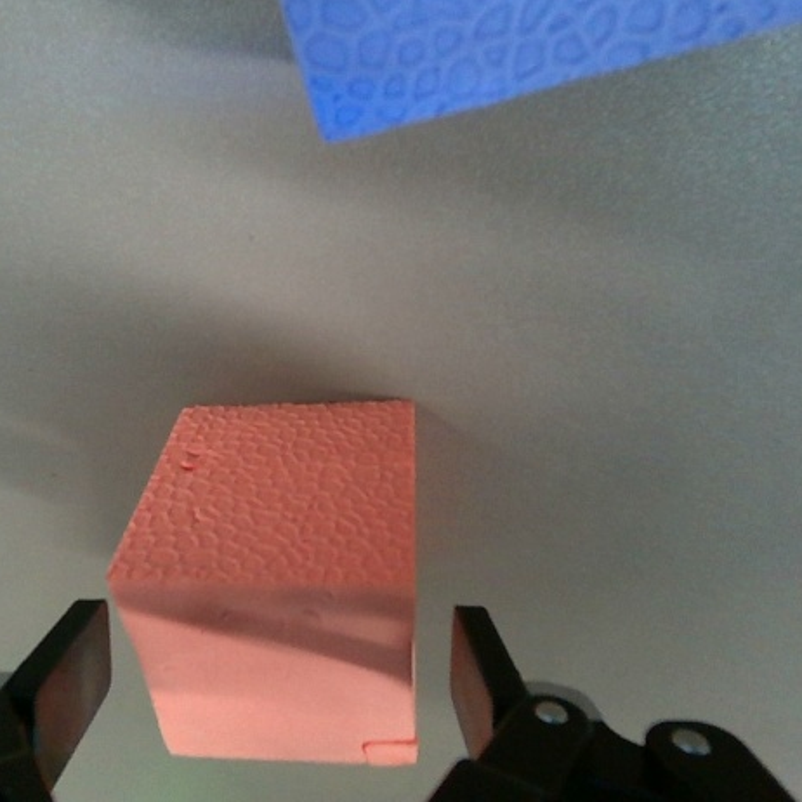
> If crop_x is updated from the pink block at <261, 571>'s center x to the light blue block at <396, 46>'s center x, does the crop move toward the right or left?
right
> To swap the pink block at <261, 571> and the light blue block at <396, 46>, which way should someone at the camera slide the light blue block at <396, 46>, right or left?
left
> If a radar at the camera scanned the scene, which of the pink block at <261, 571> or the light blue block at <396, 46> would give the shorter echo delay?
the light blue block
